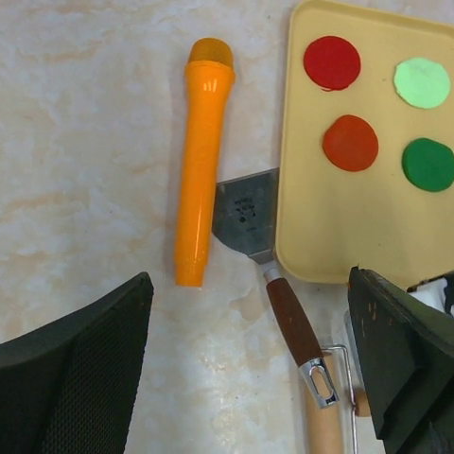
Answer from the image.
Prompt: I'm trying to figure out which is farther from the gripper's fingertips, the green disc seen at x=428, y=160 or the scraper handle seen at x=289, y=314. Which is it? Answer in JSON.
Response: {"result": "green disc"}

Prompt: The green disc is the destination. Which way should the yellow tray seen at x=359, y=219 be pushed: left or right? Answer in JSON.
Response: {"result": "right"}

Prompt: If the robot picked up the yellow tray seen at x=359, y=219, which way would it have to carry it in the image to reach the scraper handle, down or up? Answer in JSON.
Response: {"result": "down"}

Prompt: Moving 0.09 meters along the pointing direction, do the gripper's fingertips undershoot the yellow tray seen at x=359, y=219? Answer in JSON.
Response: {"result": true}

